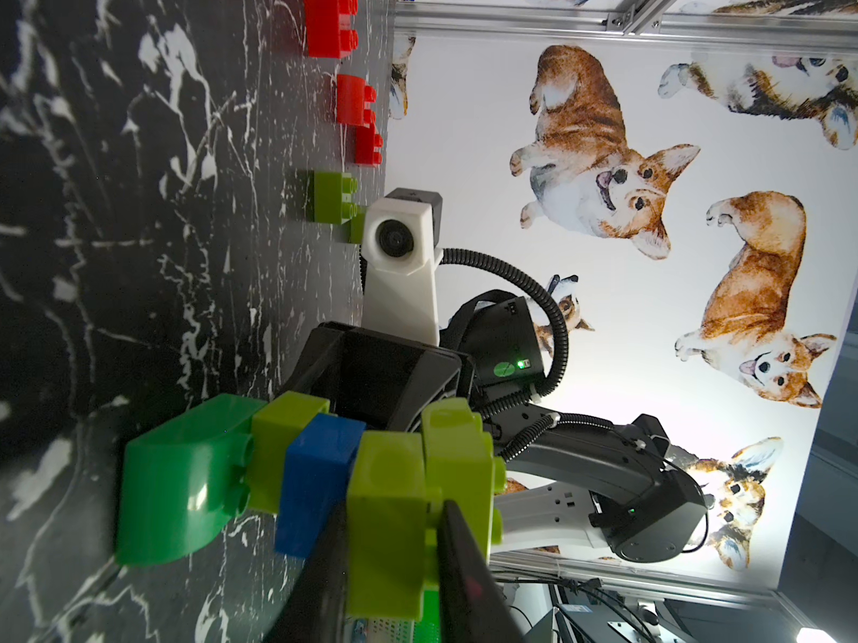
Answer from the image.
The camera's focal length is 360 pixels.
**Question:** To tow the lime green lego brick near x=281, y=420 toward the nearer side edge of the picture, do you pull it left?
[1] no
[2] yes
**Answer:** [2]

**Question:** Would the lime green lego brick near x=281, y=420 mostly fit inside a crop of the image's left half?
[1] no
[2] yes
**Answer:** [2]

